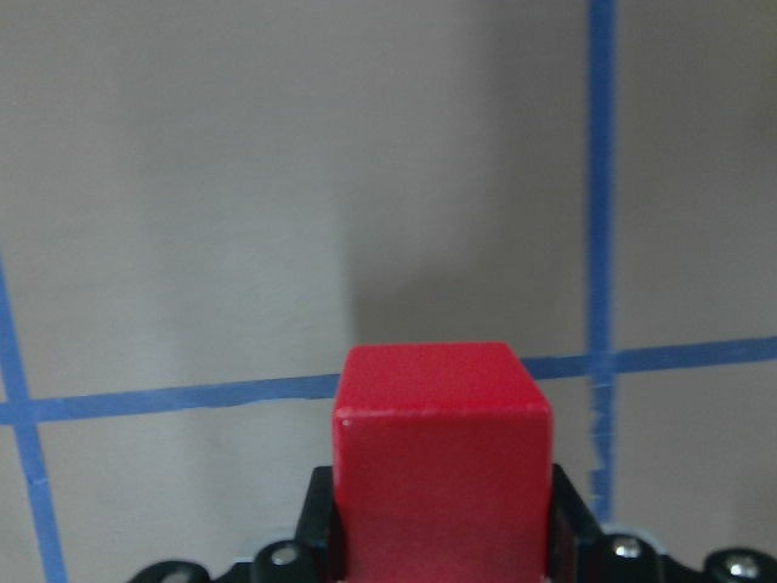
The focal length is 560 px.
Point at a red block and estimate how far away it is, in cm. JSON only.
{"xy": [441, 425], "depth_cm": 12.7}
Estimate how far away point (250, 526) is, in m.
0.24
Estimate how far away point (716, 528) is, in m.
0.24
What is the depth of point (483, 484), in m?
0.13
